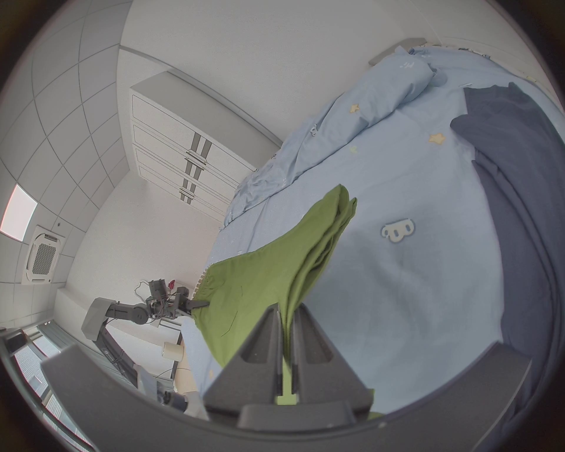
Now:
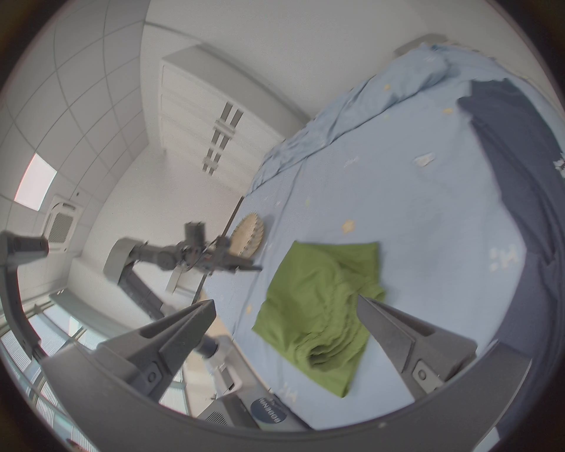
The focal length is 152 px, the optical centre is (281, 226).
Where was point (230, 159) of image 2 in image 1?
[206, 189]
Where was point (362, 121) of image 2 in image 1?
[325, 155]
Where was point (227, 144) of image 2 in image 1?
[201, 175]
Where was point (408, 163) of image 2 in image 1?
[376, 233]
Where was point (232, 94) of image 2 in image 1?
[199, 125]
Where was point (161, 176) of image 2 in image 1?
[141, 204]
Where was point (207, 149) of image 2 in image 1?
[182, 179]
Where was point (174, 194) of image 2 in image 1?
[155, 223]
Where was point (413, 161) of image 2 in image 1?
[383, 230]
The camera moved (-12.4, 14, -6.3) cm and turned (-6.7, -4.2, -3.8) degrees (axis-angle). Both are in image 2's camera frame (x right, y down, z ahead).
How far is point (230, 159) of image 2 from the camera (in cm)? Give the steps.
Same point in image 1: (206, 189)
Lens distortion: too large to triangulate
Estimated depth ≈ 187.0 cm
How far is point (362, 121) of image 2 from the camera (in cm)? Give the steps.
Same point in image 1: (325, 155)
Lens distortion: too large to triangulate
Estimated depth ≈ 48.8 cm
